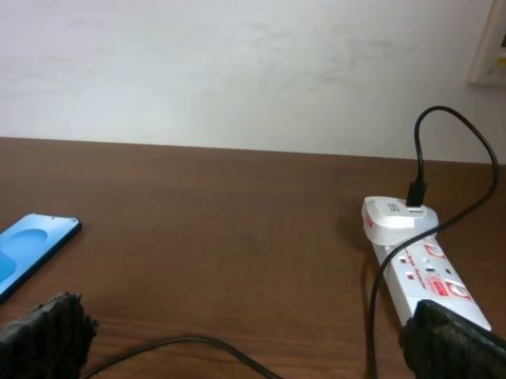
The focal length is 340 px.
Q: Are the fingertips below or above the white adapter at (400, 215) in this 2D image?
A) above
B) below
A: B)
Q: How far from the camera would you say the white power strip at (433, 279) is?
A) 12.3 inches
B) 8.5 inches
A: A)
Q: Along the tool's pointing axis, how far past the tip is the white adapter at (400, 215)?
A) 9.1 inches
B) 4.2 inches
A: A)
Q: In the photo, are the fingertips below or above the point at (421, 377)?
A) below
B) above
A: B)
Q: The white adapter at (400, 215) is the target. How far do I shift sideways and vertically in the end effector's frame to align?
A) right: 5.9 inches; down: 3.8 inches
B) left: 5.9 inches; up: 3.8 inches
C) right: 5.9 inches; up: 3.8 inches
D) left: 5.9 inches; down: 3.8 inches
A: A)
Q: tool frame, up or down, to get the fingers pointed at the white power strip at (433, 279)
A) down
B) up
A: A)
